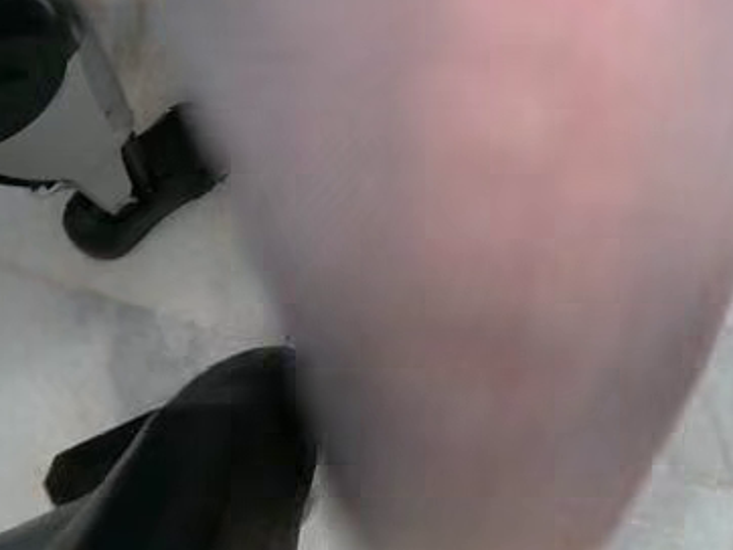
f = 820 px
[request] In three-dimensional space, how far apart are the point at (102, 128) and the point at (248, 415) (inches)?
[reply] 17.5
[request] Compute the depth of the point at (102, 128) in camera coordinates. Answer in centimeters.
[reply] 48.4
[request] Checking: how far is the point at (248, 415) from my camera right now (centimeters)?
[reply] 7.4
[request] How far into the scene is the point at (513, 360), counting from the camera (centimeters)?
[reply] 7.0
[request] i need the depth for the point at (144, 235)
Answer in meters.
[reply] 0.679
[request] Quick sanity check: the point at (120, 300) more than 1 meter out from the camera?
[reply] nope
